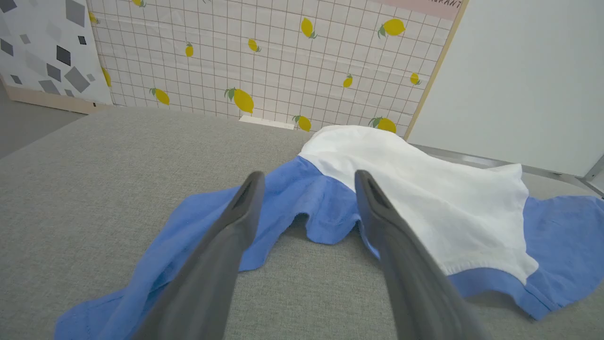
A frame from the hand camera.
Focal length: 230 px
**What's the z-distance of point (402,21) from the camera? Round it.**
Looks like 73 cm.

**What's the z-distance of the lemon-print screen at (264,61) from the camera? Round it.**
Looks like 83 cm.

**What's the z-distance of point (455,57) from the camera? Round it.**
Looks like 92 cm.

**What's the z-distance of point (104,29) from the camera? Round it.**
Looks like 80 cm.

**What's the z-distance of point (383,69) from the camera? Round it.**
Looks like 81 cm.

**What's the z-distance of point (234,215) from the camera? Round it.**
Looks like 8 cm.

